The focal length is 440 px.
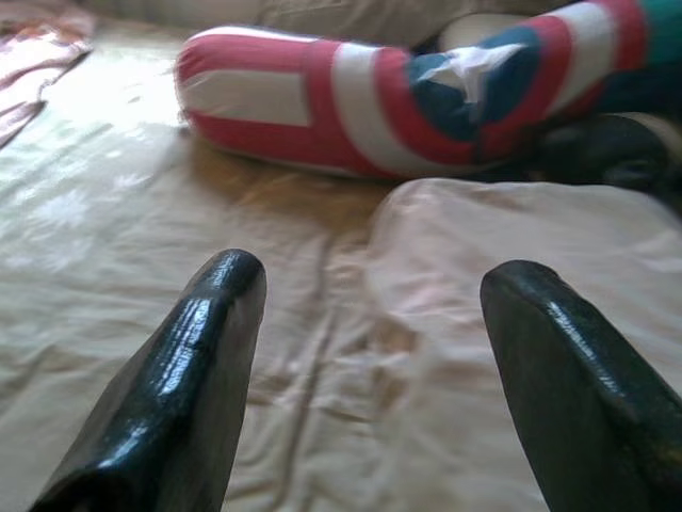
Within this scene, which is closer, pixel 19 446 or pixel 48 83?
pixel 19 446

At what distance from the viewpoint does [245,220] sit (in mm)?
632

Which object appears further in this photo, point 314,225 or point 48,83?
point 48,83

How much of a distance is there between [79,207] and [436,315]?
1.725 ft

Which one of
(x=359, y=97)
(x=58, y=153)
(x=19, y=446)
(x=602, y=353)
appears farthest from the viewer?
(x=58, y=153)

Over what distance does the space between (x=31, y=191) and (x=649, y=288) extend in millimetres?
797

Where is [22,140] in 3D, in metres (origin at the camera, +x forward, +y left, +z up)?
(0.714, 0.547, 0.197)

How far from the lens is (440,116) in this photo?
0.625 m

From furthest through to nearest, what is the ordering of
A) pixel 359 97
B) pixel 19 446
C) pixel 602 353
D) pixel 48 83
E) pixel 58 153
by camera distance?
pixel 48 83 > pixel 58 153 > pixel 359 97 > pixel 19 446 > pixel 602 353

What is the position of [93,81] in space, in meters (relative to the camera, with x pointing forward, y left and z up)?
(0.915, 0.549, 0.379)

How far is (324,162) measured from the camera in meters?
0.690

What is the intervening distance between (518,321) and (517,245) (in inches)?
16.85

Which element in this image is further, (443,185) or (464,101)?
(464,101)

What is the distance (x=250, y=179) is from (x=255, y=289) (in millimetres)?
647

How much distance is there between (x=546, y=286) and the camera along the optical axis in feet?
0.269

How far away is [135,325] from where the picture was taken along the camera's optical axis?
46.8 centimetres

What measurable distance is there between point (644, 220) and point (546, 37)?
317mm

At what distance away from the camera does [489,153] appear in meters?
0.669

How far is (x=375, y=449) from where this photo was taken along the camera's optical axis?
363 millimetres

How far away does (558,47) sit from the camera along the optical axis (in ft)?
2.059

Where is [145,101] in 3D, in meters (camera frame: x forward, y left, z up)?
(0.877, 0.417, 0.320)

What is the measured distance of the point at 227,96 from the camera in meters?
0.660

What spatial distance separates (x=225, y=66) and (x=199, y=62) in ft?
0.160
